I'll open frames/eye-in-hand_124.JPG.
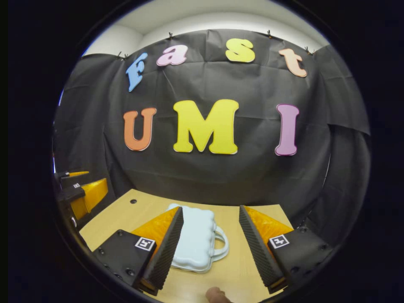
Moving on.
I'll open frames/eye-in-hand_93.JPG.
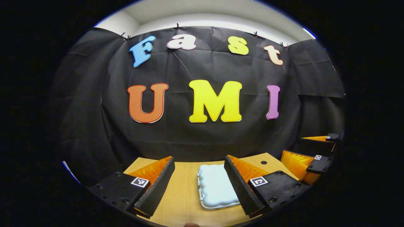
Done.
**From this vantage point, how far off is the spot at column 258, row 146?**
It's 26.4in away.

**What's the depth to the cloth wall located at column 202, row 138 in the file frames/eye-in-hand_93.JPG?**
It's about 24.8in away.

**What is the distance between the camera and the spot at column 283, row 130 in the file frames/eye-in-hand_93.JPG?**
I'd say 25.6in.

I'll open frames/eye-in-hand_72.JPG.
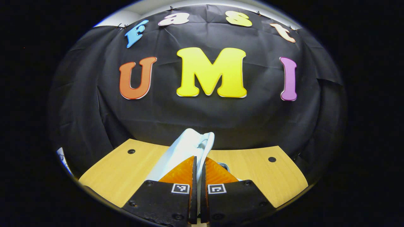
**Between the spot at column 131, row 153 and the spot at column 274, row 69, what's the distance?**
That's roughly 37.8in.

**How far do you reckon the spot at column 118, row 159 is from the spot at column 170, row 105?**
Close to 18.8in.

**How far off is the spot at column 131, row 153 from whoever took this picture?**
Somewhere near 18.8in.

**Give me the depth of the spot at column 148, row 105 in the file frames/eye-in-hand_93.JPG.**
I'd estimate 23.6in.

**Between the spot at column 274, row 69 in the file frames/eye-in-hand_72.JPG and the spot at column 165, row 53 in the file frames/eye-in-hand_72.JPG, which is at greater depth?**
The spot at column 165, row 53 in the file frames/eye-in-hand_72.JPG, it's more distant.

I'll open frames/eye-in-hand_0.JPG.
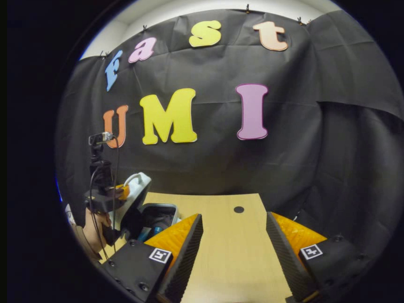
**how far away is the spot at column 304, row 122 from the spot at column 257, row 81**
It comes to 15.1in.

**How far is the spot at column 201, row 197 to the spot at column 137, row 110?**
About 28.1in.

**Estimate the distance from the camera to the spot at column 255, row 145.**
Roughly 26.1in.

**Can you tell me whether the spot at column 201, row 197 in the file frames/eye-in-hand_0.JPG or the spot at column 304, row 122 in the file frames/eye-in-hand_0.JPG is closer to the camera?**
That would be the spot at column 304, row 122 in the file frames/eye-in-hand_0.JPG.

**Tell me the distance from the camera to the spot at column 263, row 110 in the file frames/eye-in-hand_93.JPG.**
Maybe 24.0in.

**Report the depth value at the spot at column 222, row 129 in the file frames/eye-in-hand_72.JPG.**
That's 20.0in.

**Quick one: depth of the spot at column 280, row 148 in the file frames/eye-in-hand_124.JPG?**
21.5in from the camera.

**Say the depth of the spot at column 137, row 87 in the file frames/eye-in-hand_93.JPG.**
The spot at column 137, row 87 in the file frames/eye-in-hand_93.JPG sits about 22.8in away.

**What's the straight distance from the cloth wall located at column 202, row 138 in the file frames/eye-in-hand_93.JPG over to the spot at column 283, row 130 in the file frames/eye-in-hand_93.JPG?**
About 27.9in.

